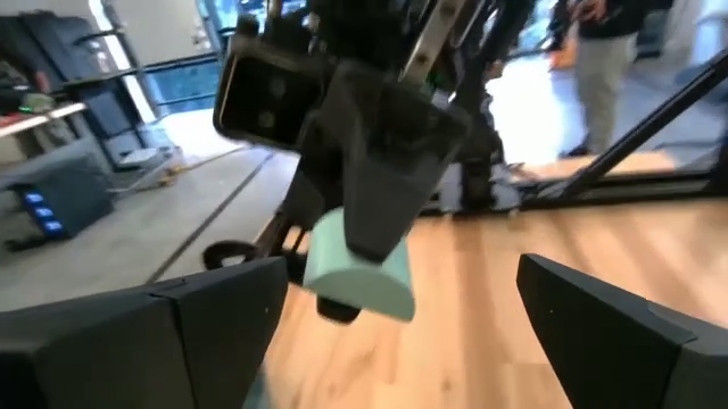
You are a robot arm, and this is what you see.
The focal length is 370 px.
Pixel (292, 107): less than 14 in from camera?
yes
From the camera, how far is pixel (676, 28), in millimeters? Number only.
3972
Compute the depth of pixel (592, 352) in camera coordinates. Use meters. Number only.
0.076
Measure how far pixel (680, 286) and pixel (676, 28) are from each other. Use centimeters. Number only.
506.7
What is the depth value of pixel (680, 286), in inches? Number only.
16.8
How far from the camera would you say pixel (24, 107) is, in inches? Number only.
114.8
